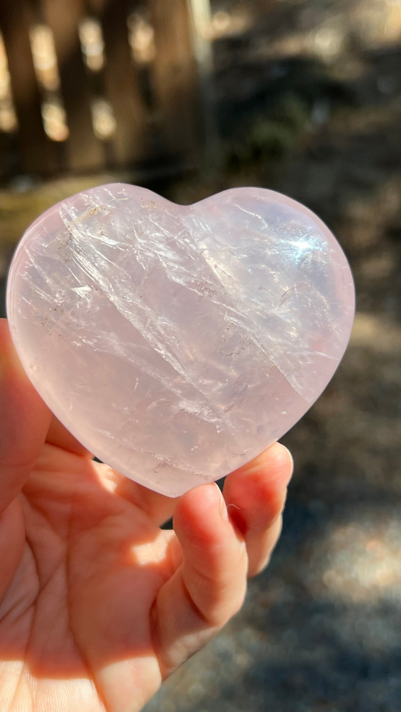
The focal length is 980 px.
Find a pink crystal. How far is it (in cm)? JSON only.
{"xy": [178, 326], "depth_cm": 23.2}
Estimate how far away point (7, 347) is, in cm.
23.0
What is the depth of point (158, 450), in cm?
23.6
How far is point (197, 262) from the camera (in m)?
0.24
